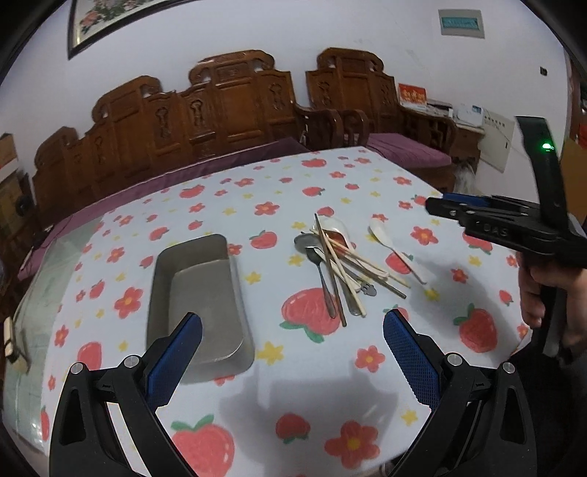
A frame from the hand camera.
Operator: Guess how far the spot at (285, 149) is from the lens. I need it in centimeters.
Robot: about 113.1 centimeters
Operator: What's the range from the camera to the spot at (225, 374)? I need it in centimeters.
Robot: about 22.1 centimeters
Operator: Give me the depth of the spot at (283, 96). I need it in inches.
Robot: about 45.1 inches
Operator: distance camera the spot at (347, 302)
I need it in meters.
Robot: about 0.295 meters
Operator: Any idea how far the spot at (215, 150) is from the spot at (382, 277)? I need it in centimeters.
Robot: about 122.4 centimeters
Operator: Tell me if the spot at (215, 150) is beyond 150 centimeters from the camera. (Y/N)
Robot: N
